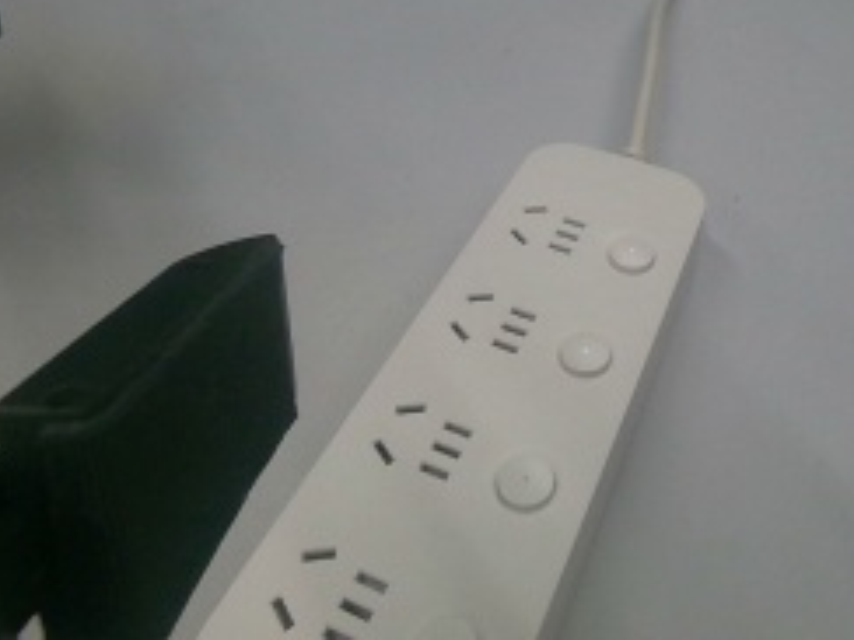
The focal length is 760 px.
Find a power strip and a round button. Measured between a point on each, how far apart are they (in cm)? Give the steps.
Power strip: at (428, 536), depth ≈ 18.0 cm
Round button: at (526, 473), depth ≈ 19.0 cm
Difference in the image plane ≈ 2.6 cm
Depth difference = 19.0 - 18.0 = 1.0 cm
Distance = √(difference in the image plane² + depth difference²) = √(2.6² + 1.0²) = 2.8 cm
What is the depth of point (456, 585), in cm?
17.1
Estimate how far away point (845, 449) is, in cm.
23.4
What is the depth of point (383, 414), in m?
0.203
